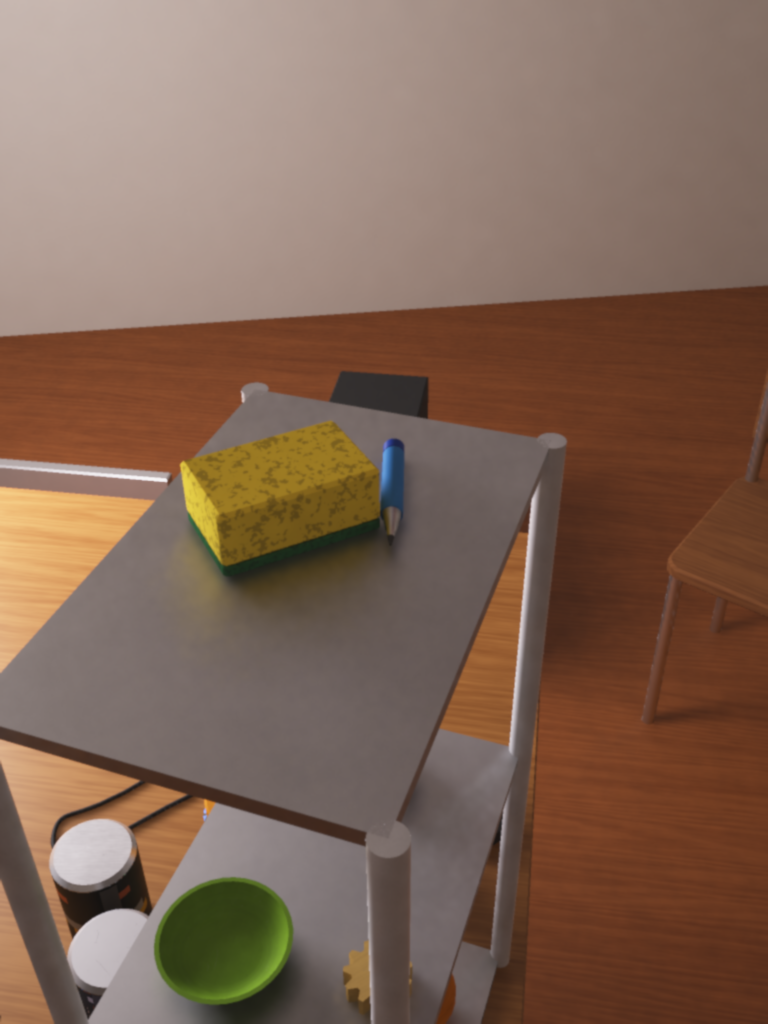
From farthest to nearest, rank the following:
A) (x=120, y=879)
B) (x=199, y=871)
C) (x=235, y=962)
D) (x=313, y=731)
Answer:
(x=120, y=879) > (x=199, y=871) > (x=235, y=962) > (x=313, y=731)

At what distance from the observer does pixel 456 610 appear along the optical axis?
49.8cm

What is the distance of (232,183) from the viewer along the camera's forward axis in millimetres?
3778

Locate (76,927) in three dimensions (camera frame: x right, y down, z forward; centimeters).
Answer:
(-26.8, 36.2, 91.7)

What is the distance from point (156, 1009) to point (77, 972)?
0.23 meters

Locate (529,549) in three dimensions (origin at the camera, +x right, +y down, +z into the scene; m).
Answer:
(0.091, 0.024, 0.661)

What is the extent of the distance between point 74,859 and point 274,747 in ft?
1.82

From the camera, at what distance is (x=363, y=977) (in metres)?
0.62

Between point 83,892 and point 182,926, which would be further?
point 83,892

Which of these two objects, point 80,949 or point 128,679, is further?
point 80,949

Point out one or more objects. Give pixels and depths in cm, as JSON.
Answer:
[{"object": "marker", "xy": [392, 486], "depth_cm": 55.9}, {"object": "sponge", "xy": [281, 496], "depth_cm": 50.9}]

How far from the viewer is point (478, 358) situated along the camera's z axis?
3.83 meters

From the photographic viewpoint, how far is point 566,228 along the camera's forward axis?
4.05m

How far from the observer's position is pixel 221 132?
3669 mm

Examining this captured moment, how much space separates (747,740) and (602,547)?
732 mm

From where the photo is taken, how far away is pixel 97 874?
2.913ft

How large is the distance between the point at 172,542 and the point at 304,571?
0.07 m

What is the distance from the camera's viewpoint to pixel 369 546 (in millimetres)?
538
